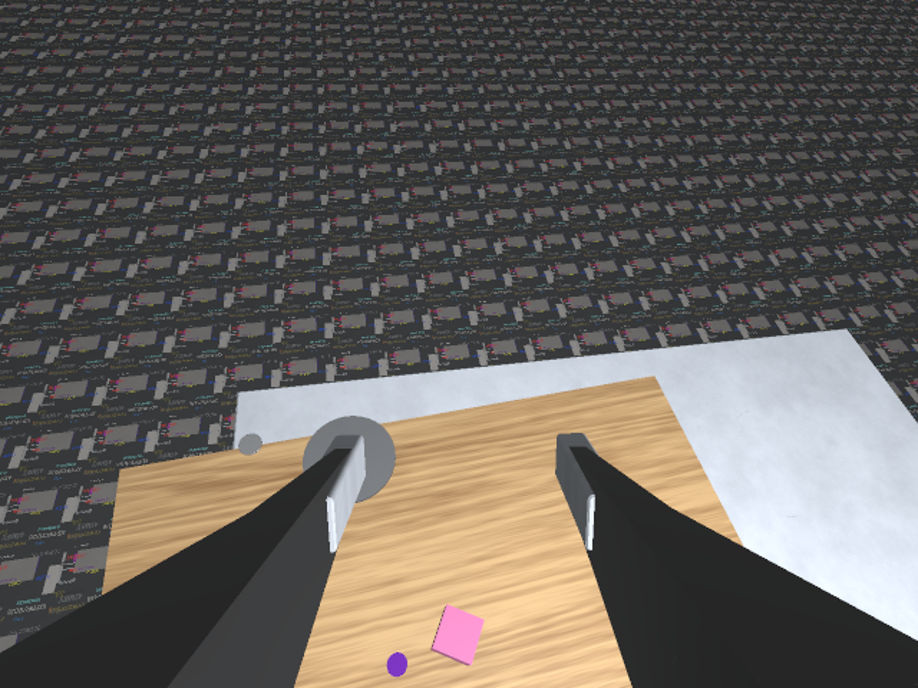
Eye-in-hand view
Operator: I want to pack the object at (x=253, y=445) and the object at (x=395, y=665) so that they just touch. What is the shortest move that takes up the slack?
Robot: 231 mm
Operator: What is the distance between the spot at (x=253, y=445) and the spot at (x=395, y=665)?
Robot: 249 mm
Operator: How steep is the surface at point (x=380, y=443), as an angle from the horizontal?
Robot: 0°
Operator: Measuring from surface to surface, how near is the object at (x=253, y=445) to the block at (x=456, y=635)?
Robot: 240 mm
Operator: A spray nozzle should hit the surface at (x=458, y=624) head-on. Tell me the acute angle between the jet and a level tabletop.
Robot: 90°
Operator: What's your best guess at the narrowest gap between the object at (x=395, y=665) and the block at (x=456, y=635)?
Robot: 21 mm
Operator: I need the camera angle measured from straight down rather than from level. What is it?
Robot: 35°
